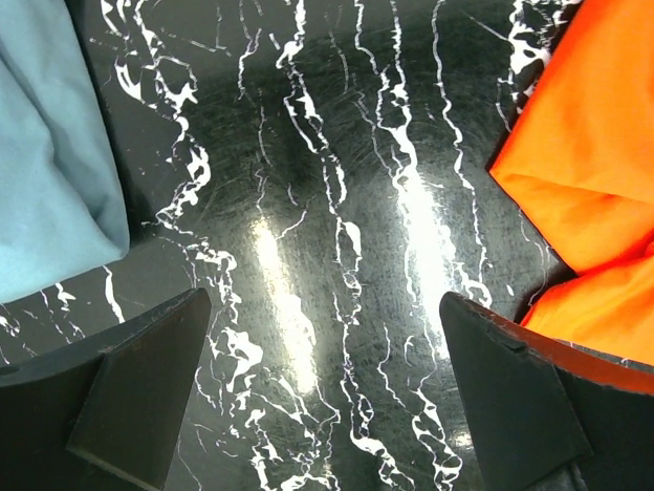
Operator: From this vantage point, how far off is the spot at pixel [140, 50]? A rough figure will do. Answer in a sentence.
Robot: From the lens, the spot at pixel [140, 50] is about 28 cm away.
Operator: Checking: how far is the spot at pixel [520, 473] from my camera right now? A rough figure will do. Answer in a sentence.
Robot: The estimated depth of the spot at pixel [520, 473] from the camera is 9 cm.
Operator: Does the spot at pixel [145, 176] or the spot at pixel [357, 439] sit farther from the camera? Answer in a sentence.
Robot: Of the two, the spot at pixel [145, 176] and the spot at pixel [357, 439], the farther is the spot at pixel [357, 439].
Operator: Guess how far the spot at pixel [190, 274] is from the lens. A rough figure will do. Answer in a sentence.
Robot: From where the picture was taken, the spot at pixel [190, 274] is about 32 cm away.
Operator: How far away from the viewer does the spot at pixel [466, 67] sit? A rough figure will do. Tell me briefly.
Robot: The spot at pixel [466, 67] sits 29 cm from the camera.
